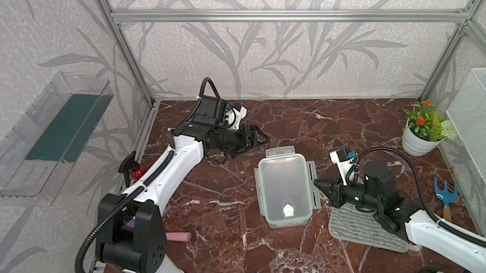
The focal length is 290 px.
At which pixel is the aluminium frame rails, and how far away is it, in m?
(465, 16), 0.952 m
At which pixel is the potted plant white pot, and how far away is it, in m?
(412, 144), 0.990 m
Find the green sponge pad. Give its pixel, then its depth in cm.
(67, 137), 63.8 cm
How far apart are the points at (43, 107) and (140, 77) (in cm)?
46.1
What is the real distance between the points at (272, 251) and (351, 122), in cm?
58.7
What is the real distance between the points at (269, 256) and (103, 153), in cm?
64.1
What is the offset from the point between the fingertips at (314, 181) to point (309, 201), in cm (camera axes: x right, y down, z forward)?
-1.3, 5.6, 0.6
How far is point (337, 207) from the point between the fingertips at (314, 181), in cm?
11.3
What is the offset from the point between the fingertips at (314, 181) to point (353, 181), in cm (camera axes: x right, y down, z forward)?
8.8, -1.7, -8.3
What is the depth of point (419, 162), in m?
1.032
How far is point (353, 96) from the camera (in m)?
1.259
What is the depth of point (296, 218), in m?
0.827
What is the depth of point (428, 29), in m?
1.027
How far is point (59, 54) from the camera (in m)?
0.764
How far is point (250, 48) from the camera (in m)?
1.085
